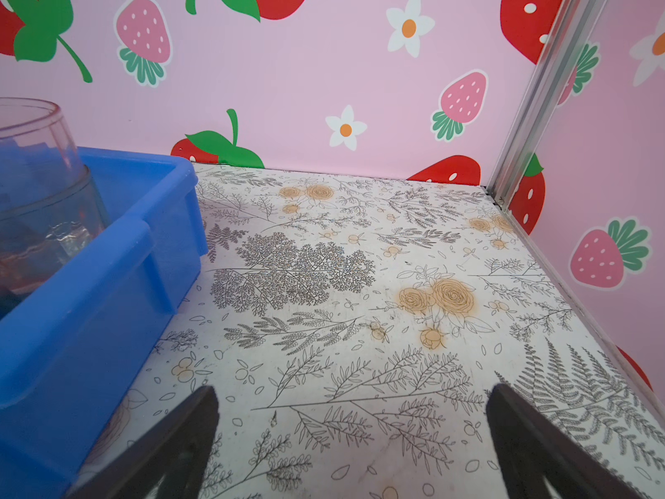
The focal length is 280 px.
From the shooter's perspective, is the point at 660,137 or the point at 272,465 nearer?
the point at 272,465

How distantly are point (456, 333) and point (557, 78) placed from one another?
0.370 m

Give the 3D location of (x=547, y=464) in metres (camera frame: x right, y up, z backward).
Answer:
(0.052, -0.048, -0.065)

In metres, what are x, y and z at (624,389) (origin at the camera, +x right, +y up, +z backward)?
(0.226, -0.102, -0.202)

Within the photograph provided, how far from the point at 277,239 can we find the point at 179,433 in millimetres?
243

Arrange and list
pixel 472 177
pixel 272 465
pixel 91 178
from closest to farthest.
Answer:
pixel 272 465
pixel 91 178
pixel 472 177

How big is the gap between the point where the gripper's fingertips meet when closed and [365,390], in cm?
11.4

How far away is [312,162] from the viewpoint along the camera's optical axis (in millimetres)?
471

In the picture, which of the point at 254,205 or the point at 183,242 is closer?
the point at 183,242

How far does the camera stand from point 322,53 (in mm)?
382

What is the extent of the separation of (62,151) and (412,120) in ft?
1.314

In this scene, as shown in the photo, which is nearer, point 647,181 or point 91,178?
point 91,178

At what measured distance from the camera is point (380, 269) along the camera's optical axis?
0.946 feet

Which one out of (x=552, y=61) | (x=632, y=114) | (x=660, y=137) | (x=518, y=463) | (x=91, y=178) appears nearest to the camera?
(x=518, y=463)

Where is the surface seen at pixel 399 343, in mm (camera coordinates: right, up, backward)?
(56, -71, -227)

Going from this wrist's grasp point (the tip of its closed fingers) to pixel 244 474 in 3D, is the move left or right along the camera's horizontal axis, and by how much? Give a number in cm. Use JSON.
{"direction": "left", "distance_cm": 5.5}

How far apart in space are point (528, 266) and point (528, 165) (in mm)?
210

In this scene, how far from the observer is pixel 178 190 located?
0.659 ft

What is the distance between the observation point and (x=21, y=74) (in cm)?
41.6

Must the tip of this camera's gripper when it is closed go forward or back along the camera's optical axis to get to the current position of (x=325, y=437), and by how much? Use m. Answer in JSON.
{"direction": "forward", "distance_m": 0.082}

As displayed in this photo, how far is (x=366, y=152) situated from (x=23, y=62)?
1.596ft

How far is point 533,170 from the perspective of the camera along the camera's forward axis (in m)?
0.413

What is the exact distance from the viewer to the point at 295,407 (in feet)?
0.622

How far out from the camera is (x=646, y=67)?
0.837 ft

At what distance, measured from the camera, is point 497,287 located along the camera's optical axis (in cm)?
27.7

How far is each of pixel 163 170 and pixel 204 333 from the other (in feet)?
0.396

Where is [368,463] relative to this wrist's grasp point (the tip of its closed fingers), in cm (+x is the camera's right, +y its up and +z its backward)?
(1.6, -7.1, -7.2)
